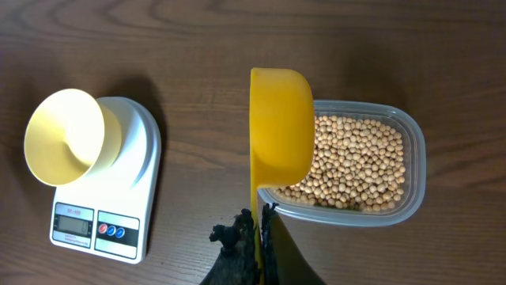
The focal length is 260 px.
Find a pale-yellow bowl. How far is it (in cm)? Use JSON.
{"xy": [73, 135], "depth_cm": 35.2}
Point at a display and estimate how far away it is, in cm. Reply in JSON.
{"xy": [71, 225], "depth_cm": 36.1}
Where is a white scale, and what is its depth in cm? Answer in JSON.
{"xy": [103, 204], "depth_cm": 35.1}
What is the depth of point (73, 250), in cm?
37.4
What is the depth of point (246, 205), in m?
0.333
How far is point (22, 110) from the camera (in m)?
0.435
